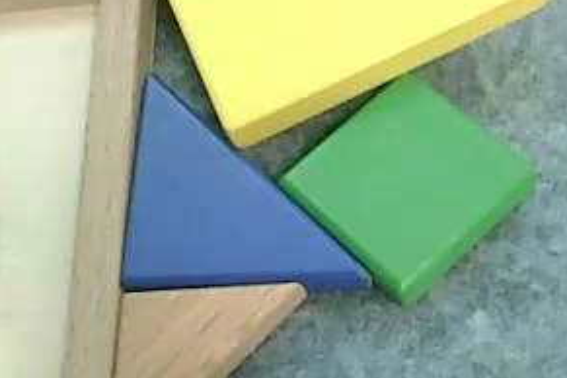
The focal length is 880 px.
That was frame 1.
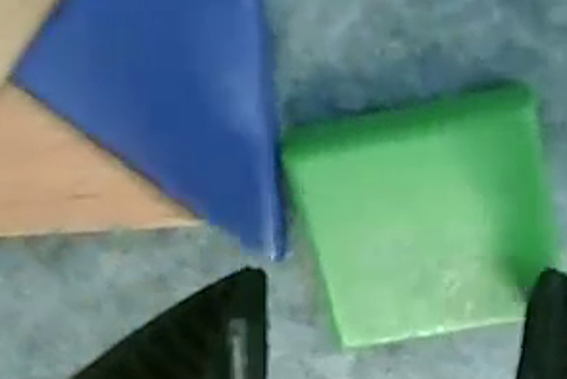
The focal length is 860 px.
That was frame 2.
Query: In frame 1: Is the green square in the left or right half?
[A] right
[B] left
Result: [A] right
